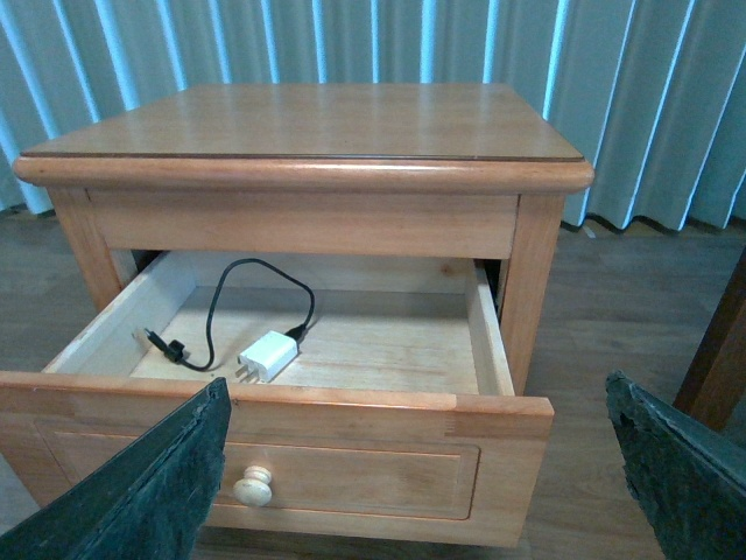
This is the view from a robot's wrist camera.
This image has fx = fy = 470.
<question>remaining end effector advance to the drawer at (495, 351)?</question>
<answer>8.4in</answer>
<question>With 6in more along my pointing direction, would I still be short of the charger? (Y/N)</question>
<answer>Y</answer>
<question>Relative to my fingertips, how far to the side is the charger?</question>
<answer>Left 4.2in</answer>
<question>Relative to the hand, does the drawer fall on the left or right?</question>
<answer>Right</answer>
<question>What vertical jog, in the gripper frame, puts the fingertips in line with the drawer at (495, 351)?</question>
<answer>Down 6.2in</answer>
